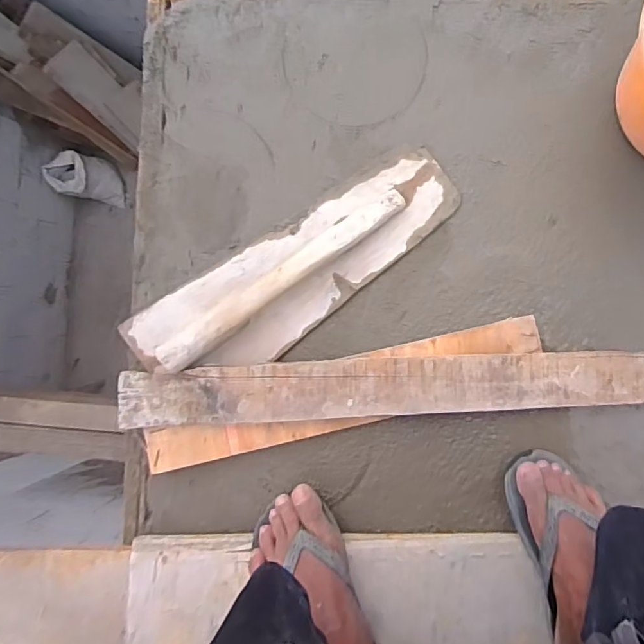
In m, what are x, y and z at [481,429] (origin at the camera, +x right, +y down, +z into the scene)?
(0.222, 0.145, 0.666)

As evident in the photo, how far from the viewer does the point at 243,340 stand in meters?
0.704

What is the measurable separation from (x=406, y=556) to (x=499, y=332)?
11.86 inches

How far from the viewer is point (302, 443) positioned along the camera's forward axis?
70.6cm

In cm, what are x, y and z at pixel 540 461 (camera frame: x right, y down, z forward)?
(28.4, 17.8, 61.8)

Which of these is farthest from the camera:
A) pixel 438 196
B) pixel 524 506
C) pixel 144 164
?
pixel 144 164

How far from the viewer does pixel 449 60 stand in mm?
650

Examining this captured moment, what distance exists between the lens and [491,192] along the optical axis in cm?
65.0

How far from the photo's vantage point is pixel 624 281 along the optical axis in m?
0.621

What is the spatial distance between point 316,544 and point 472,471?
220mm

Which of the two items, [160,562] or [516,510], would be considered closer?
[516,510]

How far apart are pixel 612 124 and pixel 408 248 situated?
337 mm

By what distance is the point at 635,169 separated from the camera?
0.609 metres

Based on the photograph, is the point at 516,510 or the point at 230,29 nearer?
the point at 516,510

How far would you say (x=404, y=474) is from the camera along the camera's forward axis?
0.685 m

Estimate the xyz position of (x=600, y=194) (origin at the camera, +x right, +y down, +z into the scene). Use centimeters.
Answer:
(39.1, -17.9, 62.0)

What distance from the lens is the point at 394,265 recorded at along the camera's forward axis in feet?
2.225

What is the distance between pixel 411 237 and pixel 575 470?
37.6 centimetres

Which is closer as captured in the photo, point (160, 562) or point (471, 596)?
point (471, 596)

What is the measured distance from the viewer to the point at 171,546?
69.1 cm

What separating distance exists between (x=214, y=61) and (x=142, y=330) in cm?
39.2

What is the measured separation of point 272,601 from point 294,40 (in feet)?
2.238

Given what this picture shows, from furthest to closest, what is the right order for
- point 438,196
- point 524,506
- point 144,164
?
point 144,164 > point 438,196 > point 524,506
